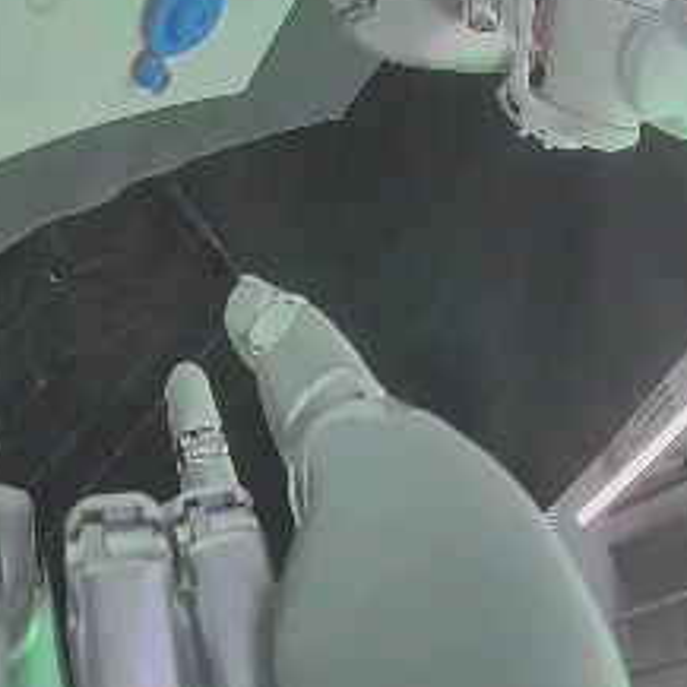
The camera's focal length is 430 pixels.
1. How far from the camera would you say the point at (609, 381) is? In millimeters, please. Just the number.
1174
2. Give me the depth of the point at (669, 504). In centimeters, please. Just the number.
224
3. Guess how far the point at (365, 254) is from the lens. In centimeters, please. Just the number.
107
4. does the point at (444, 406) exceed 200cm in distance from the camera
no
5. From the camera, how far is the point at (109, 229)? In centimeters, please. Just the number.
80
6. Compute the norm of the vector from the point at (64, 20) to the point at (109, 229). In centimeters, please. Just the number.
71
